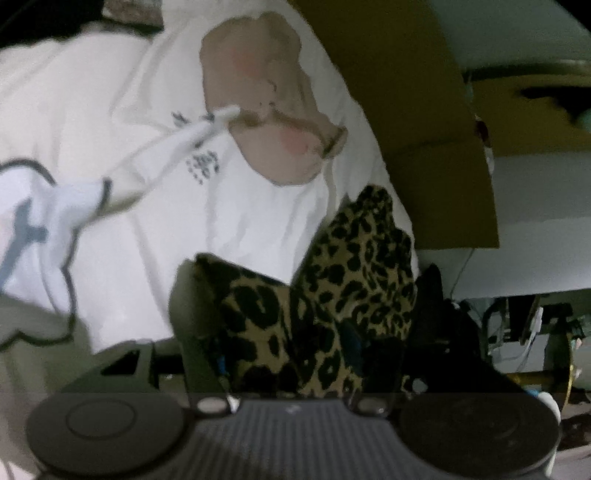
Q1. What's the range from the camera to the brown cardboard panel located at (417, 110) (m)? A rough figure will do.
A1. 0.40 m.

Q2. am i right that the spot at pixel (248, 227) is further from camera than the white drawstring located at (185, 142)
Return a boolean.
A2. True

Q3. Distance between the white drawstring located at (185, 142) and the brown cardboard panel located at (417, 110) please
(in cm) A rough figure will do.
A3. 44 cm.

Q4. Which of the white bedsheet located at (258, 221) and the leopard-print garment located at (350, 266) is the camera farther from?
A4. The leopard-print garment.

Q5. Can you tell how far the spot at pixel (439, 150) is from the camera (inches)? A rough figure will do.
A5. 17 in.

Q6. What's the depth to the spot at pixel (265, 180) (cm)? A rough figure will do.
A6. 21 cm.

